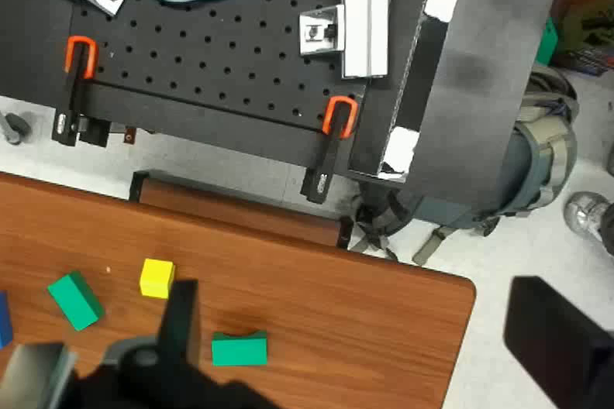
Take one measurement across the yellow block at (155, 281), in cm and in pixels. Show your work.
Real size ~ 4.3 cm
Edge pixels: (153, 298), (160, 259)
Size in pixels = sqrt((160 - 153)**2 + (298 - 259)**2) = 40 px
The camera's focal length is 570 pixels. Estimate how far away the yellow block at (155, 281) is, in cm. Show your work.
Distance = focal length * real size / size in pixels = 570 * 4.3 / 40 = 61.3 cm
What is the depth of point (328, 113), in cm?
55.3
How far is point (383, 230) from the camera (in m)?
1.099
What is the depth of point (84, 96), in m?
0.589
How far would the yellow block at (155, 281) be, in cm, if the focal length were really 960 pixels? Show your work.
Distance = focal length * real size / size in pixels = 960 * 4.3 / 40 = 103.2 cm
